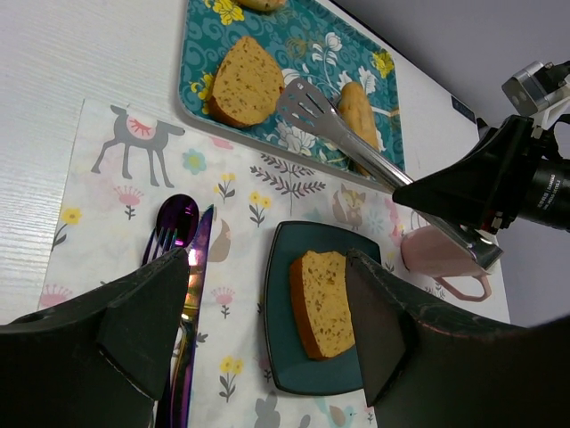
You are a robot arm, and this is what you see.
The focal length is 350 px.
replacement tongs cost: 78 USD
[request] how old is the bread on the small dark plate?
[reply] Can't tell how old the bread is from a photo.
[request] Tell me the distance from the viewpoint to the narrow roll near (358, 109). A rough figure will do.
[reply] approx. 19in
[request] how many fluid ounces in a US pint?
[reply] There are 16 US fluid ounces in a US pint.
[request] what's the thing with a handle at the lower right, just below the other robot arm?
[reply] a pink mug
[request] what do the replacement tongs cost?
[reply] The replacement tongs cost 78 USD.
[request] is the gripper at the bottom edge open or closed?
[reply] It's open, with the two black fingers spread apart.
